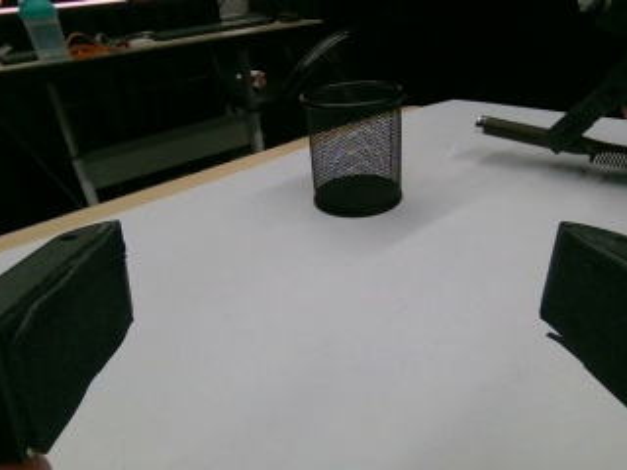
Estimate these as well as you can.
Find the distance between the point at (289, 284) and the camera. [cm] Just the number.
29.8
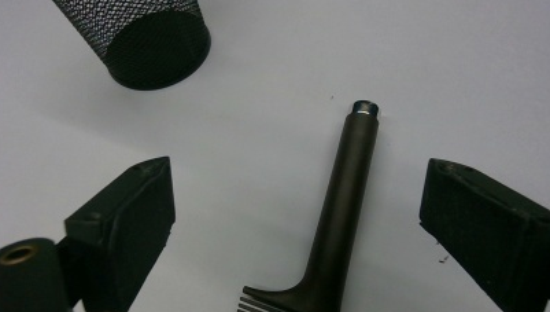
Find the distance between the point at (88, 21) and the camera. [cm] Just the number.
17.1
